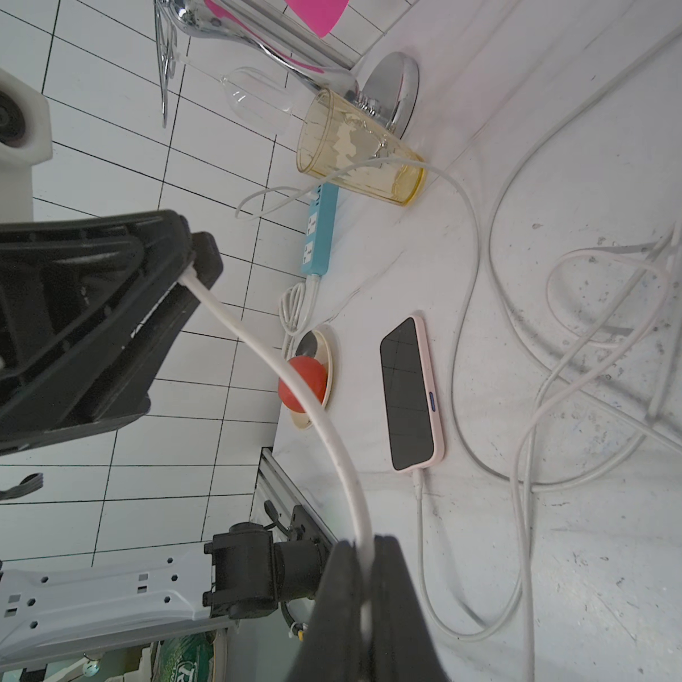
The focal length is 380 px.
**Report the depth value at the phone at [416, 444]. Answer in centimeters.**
Roughly 38.5cm.

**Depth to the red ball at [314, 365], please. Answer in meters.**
Roughly 0.580m.

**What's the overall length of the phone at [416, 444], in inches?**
Roughly 5.9in.

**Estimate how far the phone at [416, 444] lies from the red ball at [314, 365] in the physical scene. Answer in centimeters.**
Roughly 24.1cm.

